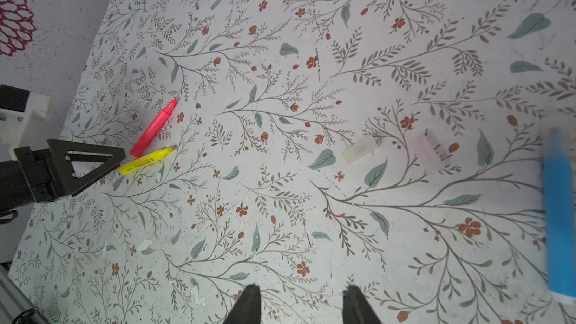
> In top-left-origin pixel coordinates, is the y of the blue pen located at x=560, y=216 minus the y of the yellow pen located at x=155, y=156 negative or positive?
Positive
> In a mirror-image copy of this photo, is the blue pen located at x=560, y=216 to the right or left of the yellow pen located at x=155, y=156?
Left
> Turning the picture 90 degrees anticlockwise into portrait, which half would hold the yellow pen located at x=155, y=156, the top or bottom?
Bottom
